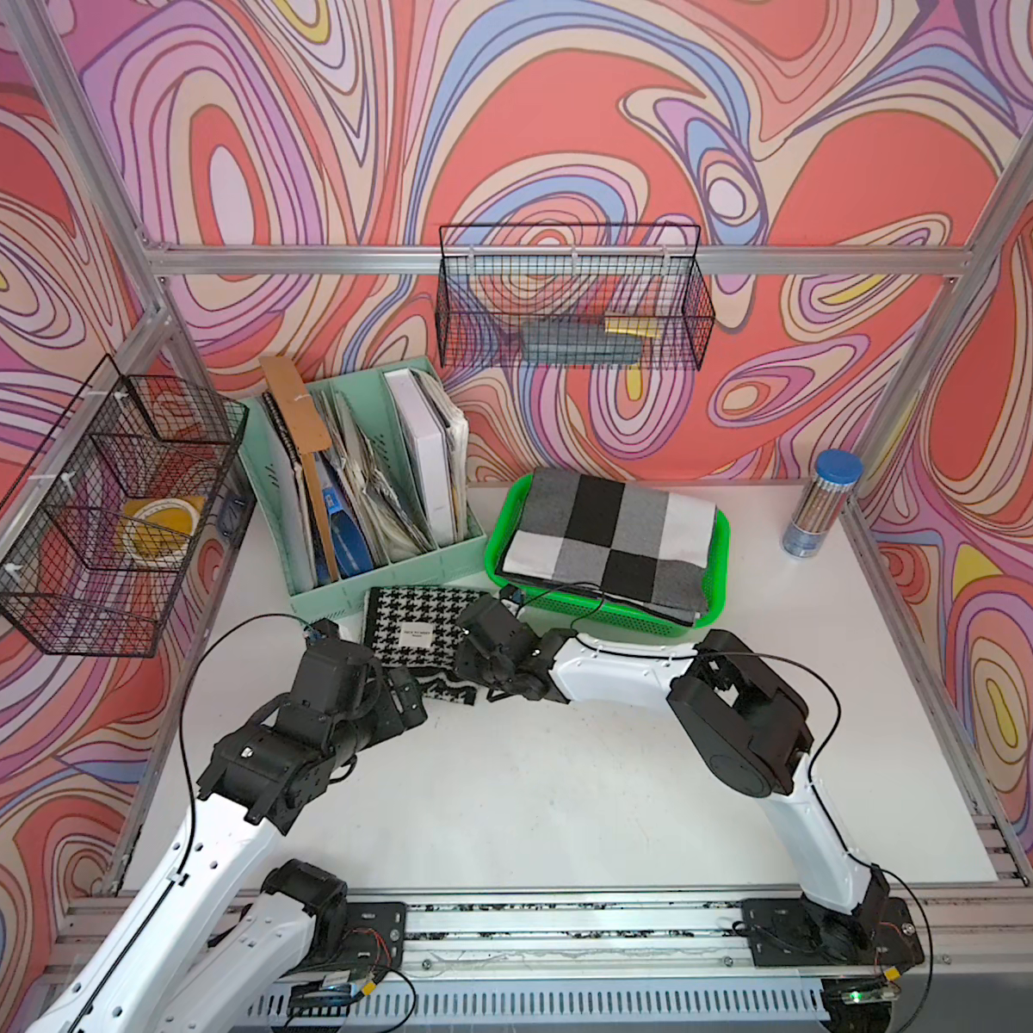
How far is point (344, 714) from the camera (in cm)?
58.0
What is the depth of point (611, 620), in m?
0.99
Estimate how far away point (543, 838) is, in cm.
82.4
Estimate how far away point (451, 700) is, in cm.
92.8
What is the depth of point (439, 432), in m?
0.93
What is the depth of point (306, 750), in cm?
52.8
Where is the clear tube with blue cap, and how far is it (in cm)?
(837, 471), 98.0 cm
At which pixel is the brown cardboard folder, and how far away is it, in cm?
(312, 440), 81.2 cm
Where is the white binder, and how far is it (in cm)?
(396, 536), 105.5 cm
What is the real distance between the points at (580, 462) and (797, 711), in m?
0.74
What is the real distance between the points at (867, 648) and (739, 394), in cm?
47.5
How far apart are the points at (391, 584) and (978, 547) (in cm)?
88.4
